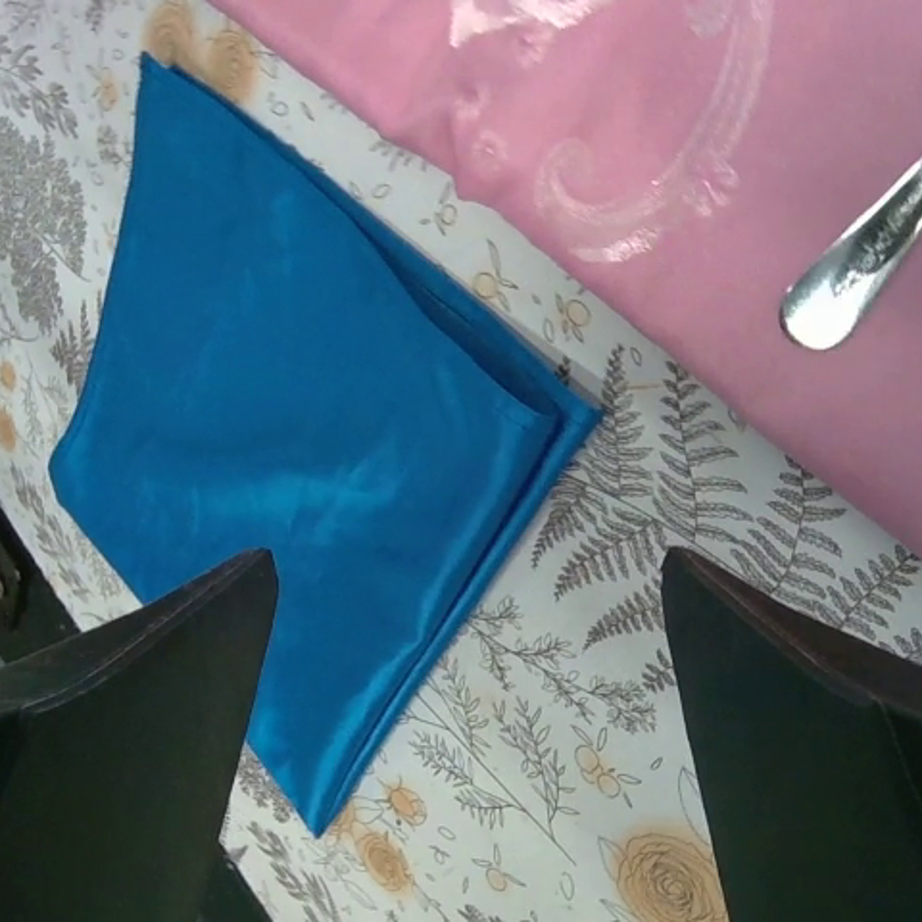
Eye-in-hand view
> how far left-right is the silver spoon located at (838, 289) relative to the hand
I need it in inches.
Right: 3.4 inches
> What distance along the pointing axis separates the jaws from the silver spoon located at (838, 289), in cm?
6.3 centimeters
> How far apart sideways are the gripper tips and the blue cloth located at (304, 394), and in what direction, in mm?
Left: 64 millimeters
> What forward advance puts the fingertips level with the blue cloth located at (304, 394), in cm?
12.8 centimeters
